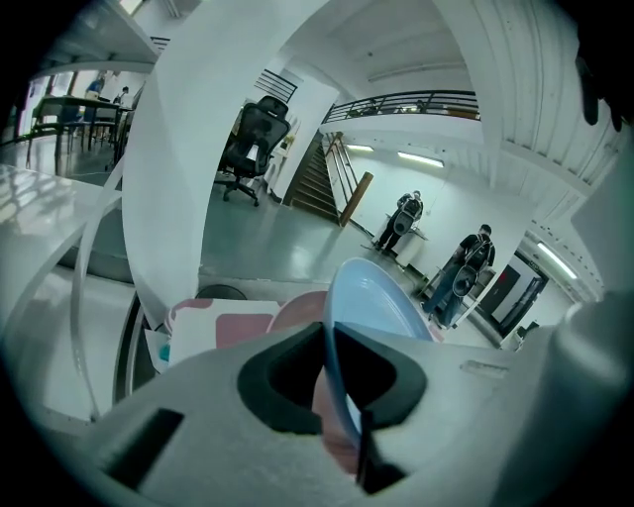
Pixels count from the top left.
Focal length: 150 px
1. How far off is the surface at [342, 227] from whoever took this picture?
approximately 314 centimeters
2. How far is the surface at [263, 163] from where the picture was taken?
approximately 145 centimeters
3. How far from the surface at [291, 273] is the surface at [385, 232]?
approximately 262 centimeters
4. Okay, how far behind the surface at [238, 192] does the surface at [357, 235] sit?
approximately 138 centimeters
5. How far off is the surface at [387, 222] from whoever took this picture?
approximately 313 centimeters
